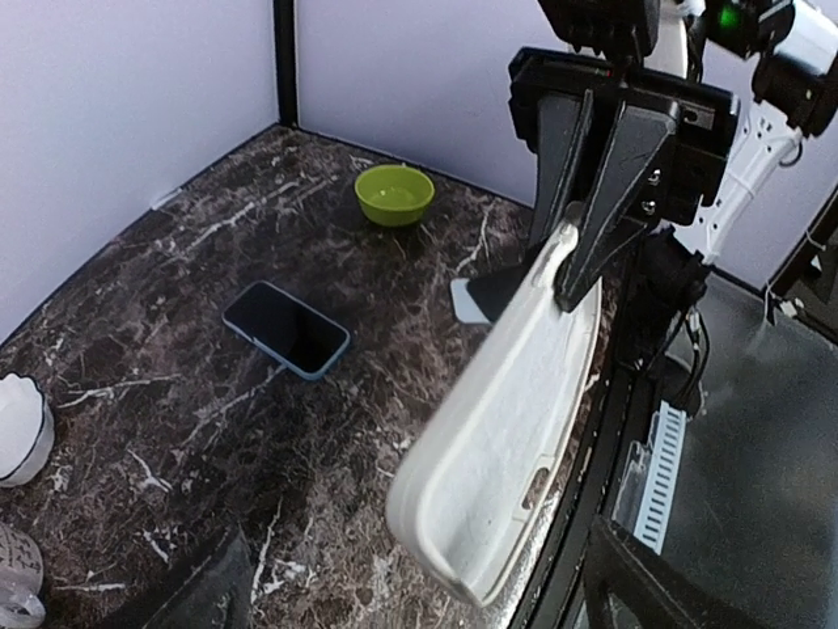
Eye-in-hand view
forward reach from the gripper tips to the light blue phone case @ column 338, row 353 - 37.0 centimetres.
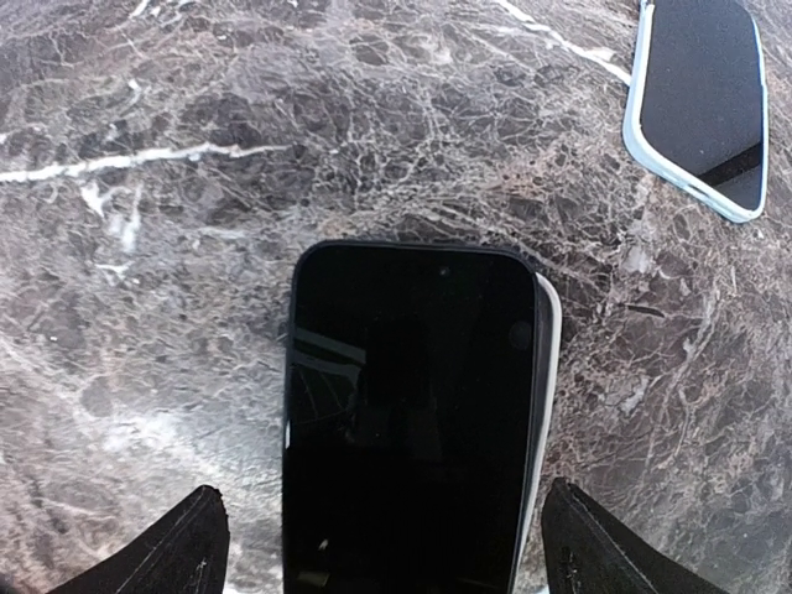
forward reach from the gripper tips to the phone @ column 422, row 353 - 3.6 centimetres.
